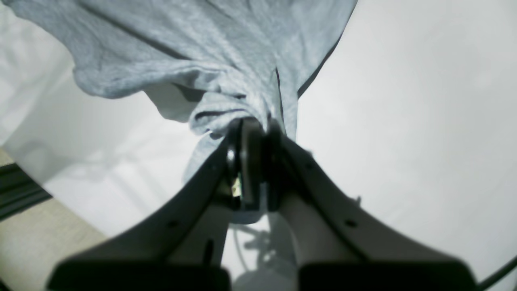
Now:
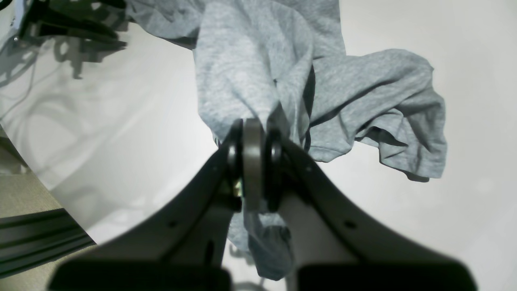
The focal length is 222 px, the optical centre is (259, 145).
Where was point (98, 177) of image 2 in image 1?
[46, 131]
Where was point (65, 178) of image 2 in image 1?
[9, 132]
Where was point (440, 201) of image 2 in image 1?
[383, 157]
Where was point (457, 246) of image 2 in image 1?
[392, 195]
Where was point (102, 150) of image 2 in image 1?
[46, 102]
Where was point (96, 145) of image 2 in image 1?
[38, 97]
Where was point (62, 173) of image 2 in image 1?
[5, 127]
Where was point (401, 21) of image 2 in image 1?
out of view
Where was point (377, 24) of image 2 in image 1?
out of view
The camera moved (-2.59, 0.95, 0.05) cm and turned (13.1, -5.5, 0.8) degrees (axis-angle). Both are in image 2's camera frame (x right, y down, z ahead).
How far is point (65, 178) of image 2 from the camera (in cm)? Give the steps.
Match in image 1: (9, 132)
Lens distortion: too large to triangulate
Depth ≈ 32.0 cm
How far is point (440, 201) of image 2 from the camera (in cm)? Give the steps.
Match in image 1: (383, 157)
Lens distortion: small
Without the rotation = (383, 157) rotated by (-13.1, 5.5, -0.8) degrees = (419, 210)
Disparity in x = 419 - 440 = -21 px
Pixels from centre = 419 - 259 = 160 px
Depth = (focal length × move right - pixels from centre × move ahead) / disparity = (222 × (-2.59) - 160 × 0.05) / (-21) = (-574.98 - 8) / (-21) = -582.98 / (-21) = 27.8 cm
